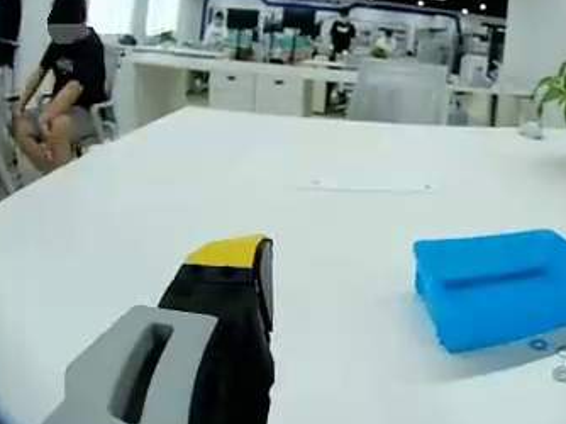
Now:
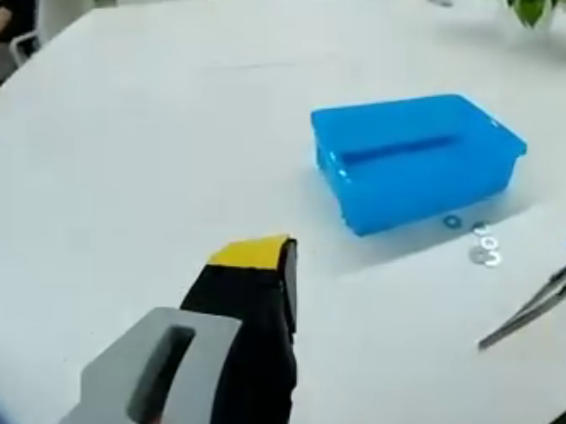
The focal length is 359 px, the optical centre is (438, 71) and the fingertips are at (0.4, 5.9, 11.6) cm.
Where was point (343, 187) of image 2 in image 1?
[439, 310]
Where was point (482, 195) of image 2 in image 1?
out of view
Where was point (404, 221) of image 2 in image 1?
[494, 342]
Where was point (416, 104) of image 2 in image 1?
[511, 238]
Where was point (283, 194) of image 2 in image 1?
[379, 314]
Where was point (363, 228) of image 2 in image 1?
[456, 346]
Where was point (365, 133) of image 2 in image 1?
[463, 263]
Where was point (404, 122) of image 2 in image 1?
[499, 255]
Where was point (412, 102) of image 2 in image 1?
[508, 237]
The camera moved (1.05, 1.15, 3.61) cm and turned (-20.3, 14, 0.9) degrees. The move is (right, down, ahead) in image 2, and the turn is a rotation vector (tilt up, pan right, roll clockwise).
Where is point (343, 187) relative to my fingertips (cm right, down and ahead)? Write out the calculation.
In image 1: (439, 310)
Lens distortion: too large to triangulate
Estimated depth ≈ 23.6 cm
Right of the camera ≈ -6.7 cm
Down from the camera ≈ 8.1 cm
From the fingertips = (right, down, depth) − fingertips = (-6.7, 8.1, 23.6) − (0.4, 5.9, 11.6) = (-7.1, 2.2, 12.0) cm
Between the fingers? no
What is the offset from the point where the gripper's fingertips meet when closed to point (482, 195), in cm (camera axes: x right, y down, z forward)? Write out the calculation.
In image 1: out of view, so can't triangulate
Estimated depth ≈ 30.8 cm
Right of the camera ≈ 3.9 cm
Down from the camera ≈ 11.2 cm
From the fingertips = (right, down, depth) − fingertips = (3.9, 11.2, 30.8) − (0.4, 5.9, 11.6) = (3.5, 5.3, 19.2) cm
Between the fingers? no
